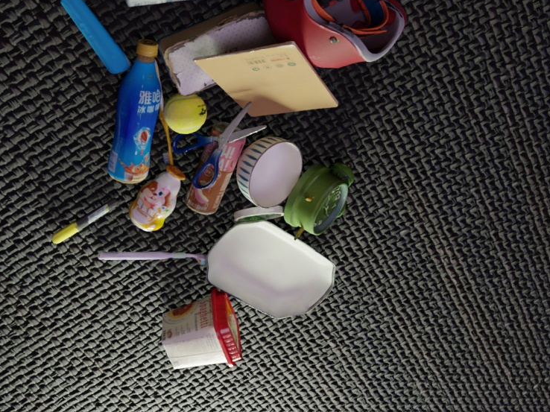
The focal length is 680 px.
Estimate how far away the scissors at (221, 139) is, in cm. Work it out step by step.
Edge pixels: (174, 151), (251, 104)
True span across the line of sight ≈ 13.9 cm
Apparent span = √((251 − 174)² + (151 − 104)²) = 90 px
Distance = focal length × true span ÷ apparent span = 680 × 13.9 ÷ 90 = 105.0 cm
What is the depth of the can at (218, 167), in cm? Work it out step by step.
Edge pixels: (224, 132), (192, 210)
True span across the line of sight ≈ 13.6 cm
Apparent span = √((224 − 192)² + (210 − 132)²) = 84 px
Distance = focal length × true span ÷ apparent span = 680 × 13.6 ÷ 84 = 110.1 cm
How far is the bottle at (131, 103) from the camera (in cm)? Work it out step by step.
Edge pixels: (151, 40), (124, 184)
True span across the line of sight ≈ 21.8 cm
Apparent span = √((151 − 124)² + (184 − 40)²) = 147 px
Distance = focal length × true span ÷ apparent span = 680 × 21.8 ÷ 147 = 100.8 cm
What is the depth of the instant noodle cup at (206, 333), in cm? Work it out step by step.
Edge pixels: (161, 329), (239, 329)
True span across the line of sight ≈ 13.9 cm
Apparent span = 239 − 161 = 78 px
Distance = focal length × true span ÷ apparent span = 680 × 13.9 ÷ 78 = 121.2 cm
